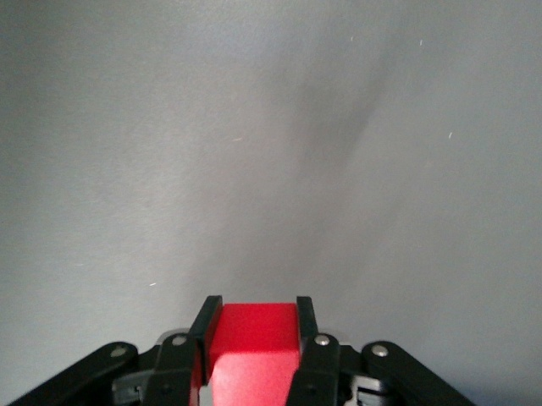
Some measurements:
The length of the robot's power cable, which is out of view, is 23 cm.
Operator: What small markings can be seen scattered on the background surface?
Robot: A few tiny whitish specks are scattered on it.
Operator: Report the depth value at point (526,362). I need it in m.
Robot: ~0.380 m.
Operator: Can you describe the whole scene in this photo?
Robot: A black two-fingered gripper reaches in from the bottom of the view, with a red block between its fingers. Behind it is a plain grey surface with soft shadows and a few tiny pale specks.
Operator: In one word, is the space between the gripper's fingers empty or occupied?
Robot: Occupied
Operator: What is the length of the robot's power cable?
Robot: The power cable is 23 cm long.
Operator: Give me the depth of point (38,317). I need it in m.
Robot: ~0.292 m.
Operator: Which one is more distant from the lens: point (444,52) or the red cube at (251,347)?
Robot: Point (444,52).
